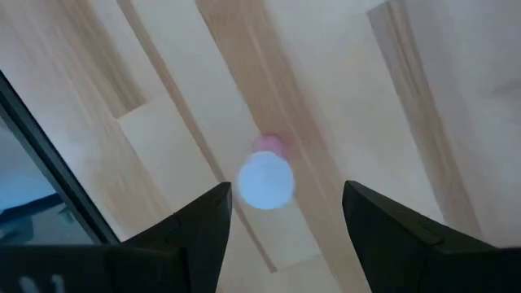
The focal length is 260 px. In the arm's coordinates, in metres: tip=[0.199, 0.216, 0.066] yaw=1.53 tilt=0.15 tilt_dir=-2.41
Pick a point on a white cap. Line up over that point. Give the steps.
White cap: pixel (266, 179)
Going straight down, the gripper lands at: (290, 176)
Gap right in the picture: about -0.012 m
Gap up in the picture: about -0.001 m
Picture right, in the arm's axes = (cos(yaw), sin(yaw)) = (cos(1.53), sin(1.53)) = (0.041, 0.999)
Picture up, in the arm's axes = (-sin(yaw), cos(yaw)) = (-0.999, 0.041)
Move = gap right * picture right + gap up * picture up = -0.012 * (0.041, 0.999) + (-0.001) * (-0.999, 0.041) = (0.001, -0.012) m
Target = tip + move = (0.199, 0.216) + (0.001, -0.012) = (0.200, 0.204) m
Length of the move = sqrt(0.001^2 + (-0.012)^2) = 0.012 m
Lined up already (within 0.02 m)? 0.012 < 0.02, so yes
